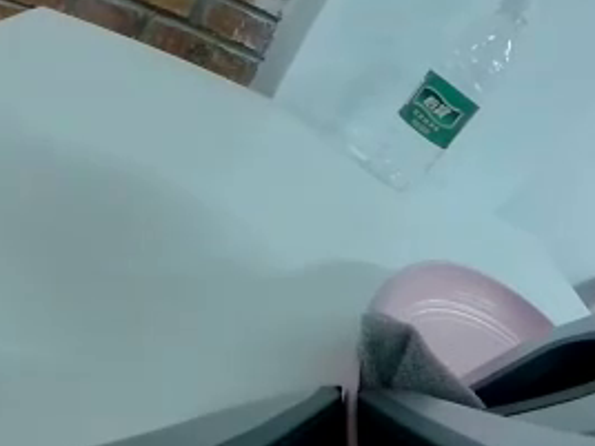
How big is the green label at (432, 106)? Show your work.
Actual size ~ 5.8 cm
Edge pixels: (413, 92), (461, 128)
Size in the image = sqrt((461 - 413)**2 + (128 - 92)**2) = 60 px
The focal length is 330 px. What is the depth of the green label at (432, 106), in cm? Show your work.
Distance from the camera = focal length * actual size / size in the image = 330 * 5.8 / 60 = 31.9 cm
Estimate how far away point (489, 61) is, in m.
0.286
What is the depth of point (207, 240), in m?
0.164
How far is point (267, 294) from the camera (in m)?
0.163
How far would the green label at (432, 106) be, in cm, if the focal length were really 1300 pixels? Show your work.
Distance from the camera = focal length * actual size / size in the image = 1300 * 5.8 / 60 = 125.7 cm
